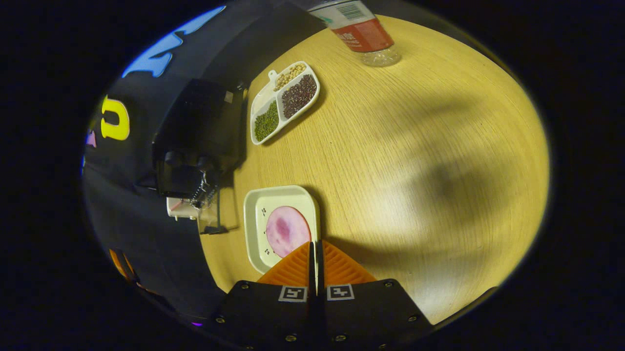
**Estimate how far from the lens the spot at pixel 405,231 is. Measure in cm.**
Around 10.9 cm.

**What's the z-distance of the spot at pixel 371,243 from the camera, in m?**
Looks like 0.126 m.

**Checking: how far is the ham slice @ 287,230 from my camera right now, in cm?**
Its depth is about 18.2 cm.

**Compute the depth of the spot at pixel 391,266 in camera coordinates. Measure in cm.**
About 10.8 cm.

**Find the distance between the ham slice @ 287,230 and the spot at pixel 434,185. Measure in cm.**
Close to 16.7 cm.

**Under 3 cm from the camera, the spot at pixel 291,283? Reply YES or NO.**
NO

